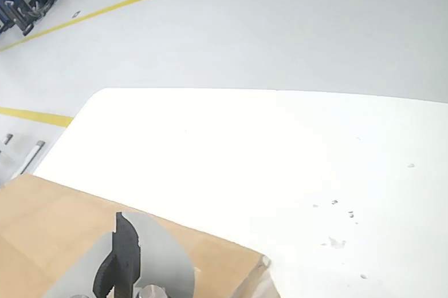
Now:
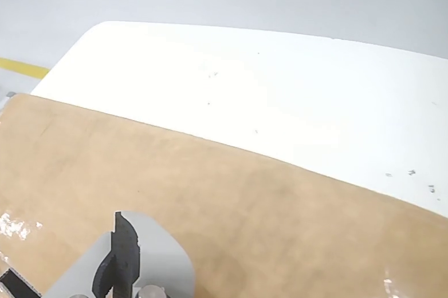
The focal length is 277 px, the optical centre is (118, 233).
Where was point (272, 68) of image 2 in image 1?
[229, 124]
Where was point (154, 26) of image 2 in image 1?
[141, 92]
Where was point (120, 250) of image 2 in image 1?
on the gripper
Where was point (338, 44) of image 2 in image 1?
[281, 97]
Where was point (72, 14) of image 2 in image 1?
[89, 65]
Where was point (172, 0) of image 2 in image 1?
[176, 42]
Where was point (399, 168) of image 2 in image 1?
[323, 202]
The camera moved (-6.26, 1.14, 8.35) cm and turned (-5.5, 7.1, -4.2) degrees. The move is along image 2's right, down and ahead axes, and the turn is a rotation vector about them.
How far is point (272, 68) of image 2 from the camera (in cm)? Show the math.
In image 1: (229, 124)
Lens distortion: too large to triangulate
Estimated depth ≈ 32.9 cm
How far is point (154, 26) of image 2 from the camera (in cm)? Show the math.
In image 1: (141, 92)
Lens distortion: too large to triangulate
Estimated depth ≈ 47.9 cm
